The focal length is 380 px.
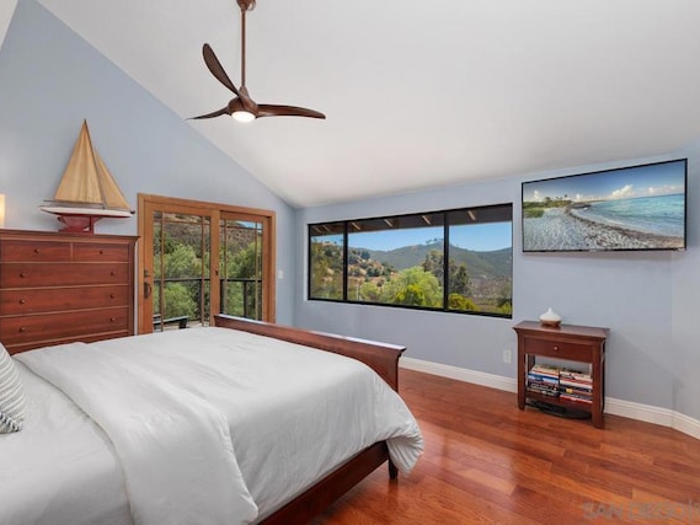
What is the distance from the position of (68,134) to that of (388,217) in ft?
10.8

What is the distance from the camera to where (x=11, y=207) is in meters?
3.08

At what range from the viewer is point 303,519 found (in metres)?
1.59

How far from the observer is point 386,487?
207 centimetres

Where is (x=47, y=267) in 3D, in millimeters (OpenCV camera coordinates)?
(-2293, 37, 2851)

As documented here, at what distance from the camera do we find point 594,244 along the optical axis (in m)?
3.03

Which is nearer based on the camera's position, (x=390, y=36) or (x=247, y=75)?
(x=390, y=36)

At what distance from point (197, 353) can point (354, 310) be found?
9.32ft

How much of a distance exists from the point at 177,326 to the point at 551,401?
3.69 meters

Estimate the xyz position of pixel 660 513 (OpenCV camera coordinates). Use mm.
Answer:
(1530, 1238, 1882)

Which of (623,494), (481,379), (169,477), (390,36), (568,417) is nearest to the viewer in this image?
(169,477)

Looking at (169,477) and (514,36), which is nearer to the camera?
(169,477)

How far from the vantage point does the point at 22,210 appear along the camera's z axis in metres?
3.13

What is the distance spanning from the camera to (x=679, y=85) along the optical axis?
232 centimetres

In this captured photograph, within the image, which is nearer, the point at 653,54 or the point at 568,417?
the point at 653,54

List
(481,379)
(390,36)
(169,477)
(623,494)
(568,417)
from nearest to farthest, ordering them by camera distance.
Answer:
(169,477), (623,494), (390,36), (568,417), (481,379)

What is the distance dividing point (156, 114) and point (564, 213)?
4.00m

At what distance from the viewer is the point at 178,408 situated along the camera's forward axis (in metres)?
1.31

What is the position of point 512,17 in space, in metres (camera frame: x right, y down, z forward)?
(0.91, -1.38, 2.14)

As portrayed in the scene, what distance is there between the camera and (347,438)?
5.75 feet

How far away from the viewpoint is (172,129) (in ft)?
13.1

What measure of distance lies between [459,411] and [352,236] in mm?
2628

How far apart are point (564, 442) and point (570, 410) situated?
0.60m
